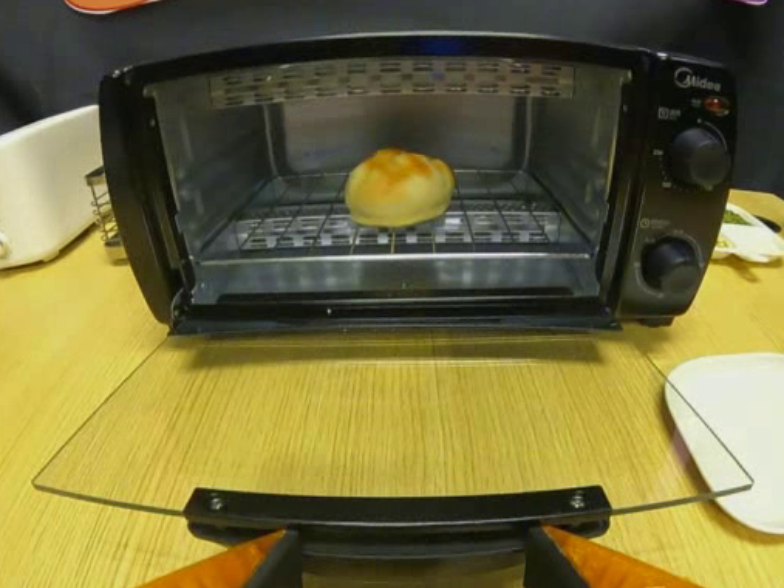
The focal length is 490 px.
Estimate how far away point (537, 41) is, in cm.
18.2
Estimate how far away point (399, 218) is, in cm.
29.7
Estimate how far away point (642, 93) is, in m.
0.19
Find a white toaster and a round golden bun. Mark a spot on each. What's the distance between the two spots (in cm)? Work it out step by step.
White toaster: pixel (16, 174), depth ≈ 33.6 cm
Round golden bun: pixel (401, 181), depth ≈ 28.3 cm
Gap across the image ≈ 38.5 cm
Depth gap = 33.6 − 28.3 = 5.3 cm
Straight-line distance = √(gap across the image² + depth gap²) = √(38.5² + 5.3²) = 38.9 cm
